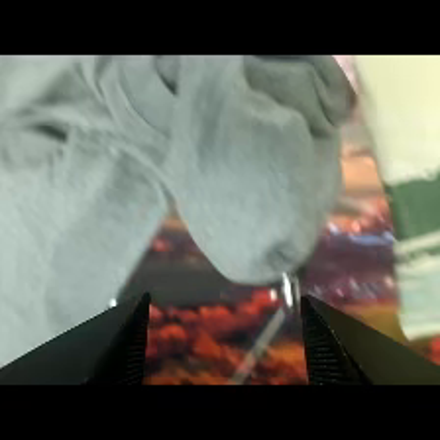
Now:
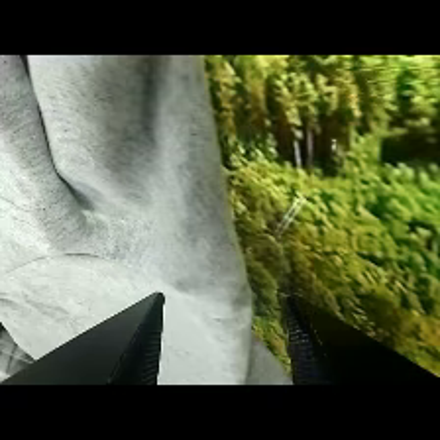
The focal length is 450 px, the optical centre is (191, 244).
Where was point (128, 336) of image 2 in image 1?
on the gripper
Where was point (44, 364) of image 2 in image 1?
on the gripper
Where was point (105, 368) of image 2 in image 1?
on the gripper
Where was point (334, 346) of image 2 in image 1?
on the gripper
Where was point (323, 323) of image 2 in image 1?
on the gripper
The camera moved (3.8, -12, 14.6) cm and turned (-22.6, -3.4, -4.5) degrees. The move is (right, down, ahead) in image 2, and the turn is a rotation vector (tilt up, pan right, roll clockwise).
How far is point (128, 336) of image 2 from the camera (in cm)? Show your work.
Match in image 1: it moves with the camera, so can't triangulate
Depth ~ 13.3 cm
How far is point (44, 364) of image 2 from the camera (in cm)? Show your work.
Match in image 1: it moves with the camera, so can't triangulate
Depth ~ 11.2 cm
